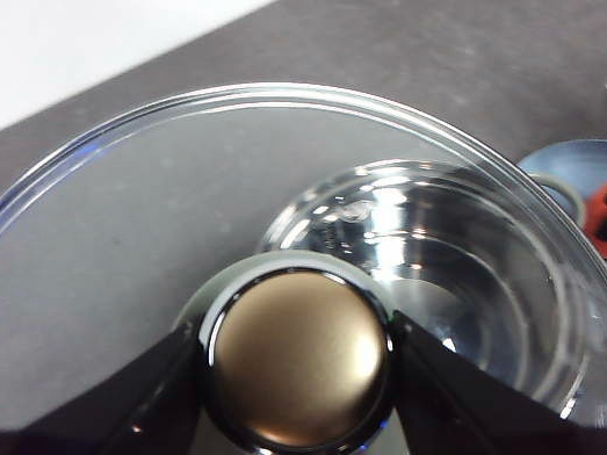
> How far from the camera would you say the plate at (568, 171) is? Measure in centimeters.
56.1 centimeters, roughly.
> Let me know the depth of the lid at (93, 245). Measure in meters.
Around 0.611 meters.
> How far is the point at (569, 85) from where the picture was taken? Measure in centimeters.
That's 63.6 centimeters.
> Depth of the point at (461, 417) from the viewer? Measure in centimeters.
8.5 centimeters from the camera.
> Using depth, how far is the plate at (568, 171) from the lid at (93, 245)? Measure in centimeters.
Roughly 53.1 centimeters.
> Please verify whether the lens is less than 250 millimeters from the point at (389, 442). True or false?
True.
